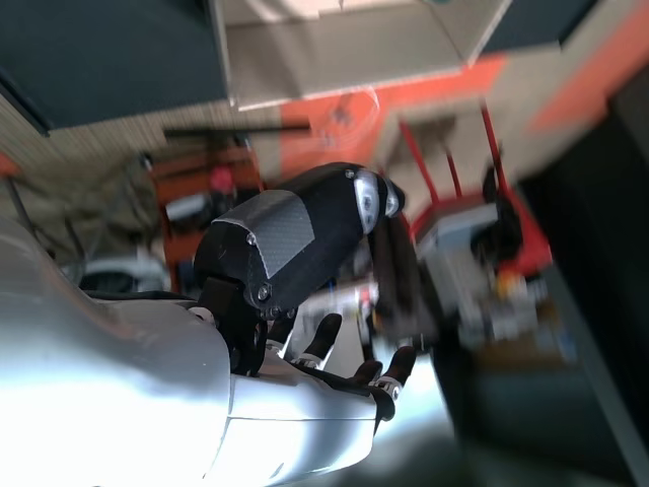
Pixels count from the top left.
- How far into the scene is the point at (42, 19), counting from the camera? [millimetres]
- 315 mm
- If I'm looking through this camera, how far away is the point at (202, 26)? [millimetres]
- 360 mm
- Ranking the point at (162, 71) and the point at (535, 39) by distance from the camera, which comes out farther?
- The point at (535, 39)
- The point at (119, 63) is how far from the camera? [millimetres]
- 371 mm
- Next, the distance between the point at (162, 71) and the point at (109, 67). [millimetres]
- 47 mm
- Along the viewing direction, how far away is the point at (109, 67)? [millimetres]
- 372 mm
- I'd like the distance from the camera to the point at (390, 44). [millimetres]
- 375 mm
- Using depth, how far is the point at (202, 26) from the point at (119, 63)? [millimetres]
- 87 mm
